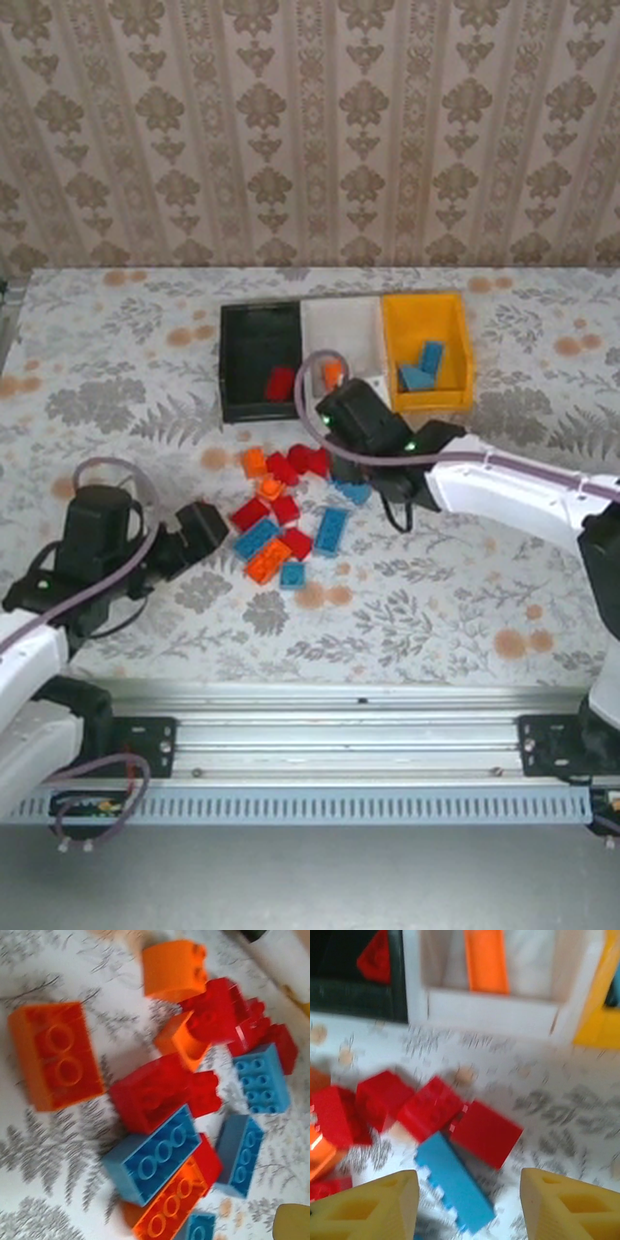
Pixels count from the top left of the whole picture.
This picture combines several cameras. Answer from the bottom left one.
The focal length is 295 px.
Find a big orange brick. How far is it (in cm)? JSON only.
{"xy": [56, 1054], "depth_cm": 13.9}
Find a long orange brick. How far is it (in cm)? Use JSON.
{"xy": [171, 1207], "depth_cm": 18.9}
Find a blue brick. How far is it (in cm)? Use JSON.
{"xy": [152, 1155], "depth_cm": 17.8}
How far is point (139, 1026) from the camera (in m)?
0.20
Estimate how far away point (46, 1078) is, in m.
0.14
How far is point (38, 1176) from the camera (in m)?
0.15
